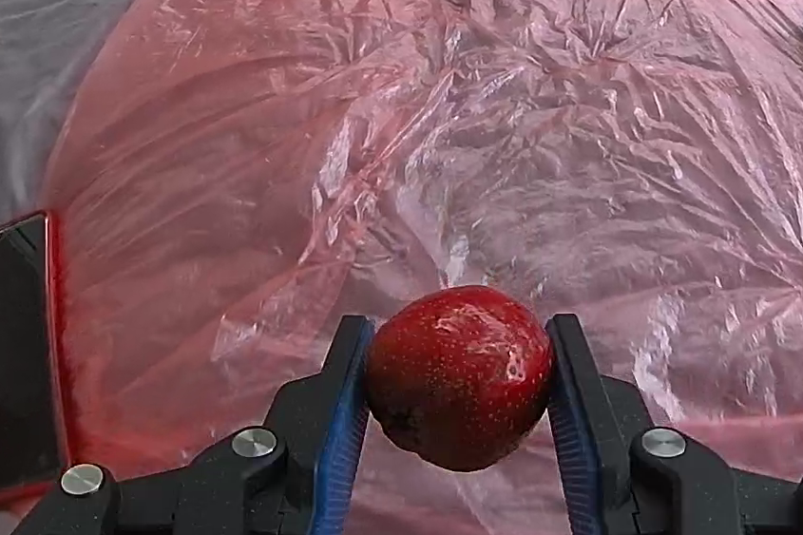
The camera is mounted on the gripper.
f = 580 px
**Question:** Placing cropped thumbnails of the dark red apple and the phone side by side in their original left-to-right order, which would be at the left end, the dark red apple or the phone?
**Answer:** the phone

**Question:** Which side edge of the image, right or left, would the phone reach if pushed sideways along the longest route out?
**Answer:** right

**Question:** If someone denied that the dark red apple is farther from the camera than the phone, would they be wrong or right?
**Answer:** right

